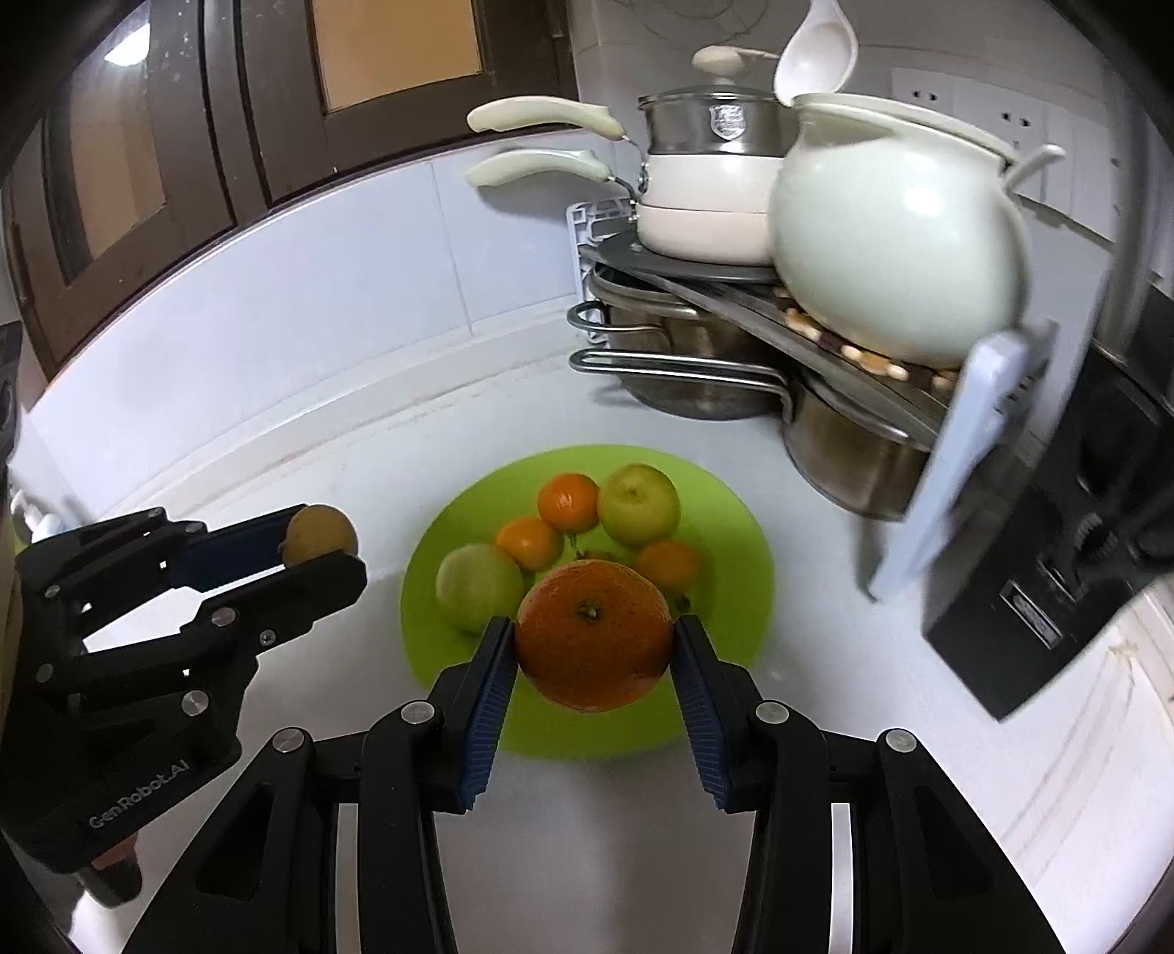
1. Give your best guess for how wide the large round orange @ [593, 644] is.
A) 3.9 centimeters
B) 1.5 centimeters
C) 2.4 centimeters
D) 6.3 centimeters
A) 3.9 centimeters
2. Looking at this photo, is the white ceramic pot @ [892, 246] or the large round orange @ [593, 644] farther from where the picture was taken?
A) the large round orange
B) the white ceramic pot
B) the white ceramic pot
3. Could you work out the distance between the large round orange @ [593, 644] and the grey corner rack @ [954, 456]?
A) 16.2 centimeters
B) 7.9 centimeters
A) 16.2 centimeters
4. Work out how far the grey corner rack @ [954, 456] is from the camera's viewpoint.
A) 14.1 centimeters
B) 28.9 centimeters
A) 14.1 centimeters
